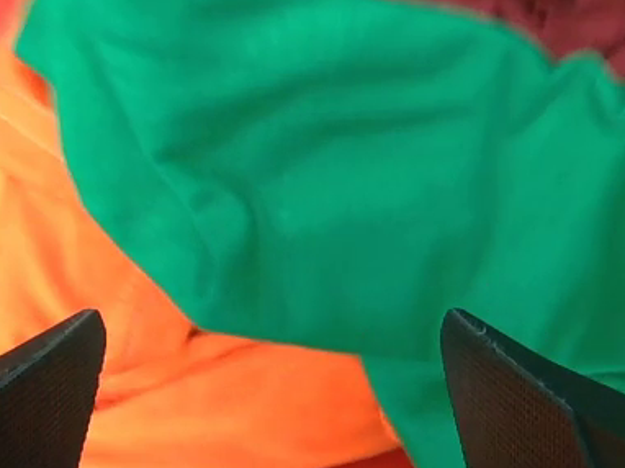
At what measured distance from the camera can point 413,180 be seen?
0.536 ft

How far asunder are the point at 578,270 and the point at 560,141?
35 millimetres

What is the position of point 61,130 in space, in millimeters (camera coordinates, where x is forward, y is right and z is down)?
(175, -70, -29)

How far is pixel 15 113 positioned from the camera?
7.88 inches

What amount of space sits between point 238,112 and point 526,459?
93 mm

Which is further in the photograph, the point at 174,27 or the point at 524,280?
the point at 524,280

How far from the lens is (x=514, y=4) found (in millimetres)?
178

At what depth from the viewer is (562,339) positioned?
0.176 meters

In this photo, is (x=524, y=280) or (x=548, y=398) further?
(x=524, y=280)

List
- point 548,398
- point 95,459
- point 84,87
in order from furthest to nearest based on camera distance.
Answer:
1. point 95,459
2. point 84,87
3. point 548,398

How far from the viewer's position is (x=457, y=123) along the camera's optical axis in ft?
0.520

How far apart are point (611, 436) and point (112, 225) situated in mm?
139

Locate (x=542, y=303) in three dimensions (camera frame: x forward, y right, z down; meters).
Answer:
(0.179, 0.063, 0.019)

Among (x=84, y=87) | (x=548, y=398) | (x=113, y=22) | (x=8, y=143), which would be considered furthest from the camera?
(x=8, y=143)

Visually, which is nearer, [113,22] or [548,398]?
[548,398]

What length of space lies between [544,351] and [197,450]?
0.134 metres

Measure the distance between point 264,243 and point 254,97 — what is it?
0.131 feet

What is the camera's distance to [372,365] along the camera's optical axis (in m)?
0.204

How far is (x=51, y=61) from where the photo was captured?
0.572 feet

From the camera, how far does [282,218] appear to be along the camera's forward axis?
0.166 meters

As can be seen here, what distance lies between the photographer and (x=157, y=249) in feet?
0.580

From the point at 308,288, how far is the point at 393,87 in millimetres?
56

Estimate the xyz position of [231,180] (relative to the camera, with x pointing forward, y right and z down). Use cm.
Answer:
(16.2, -2.1, -1.3)
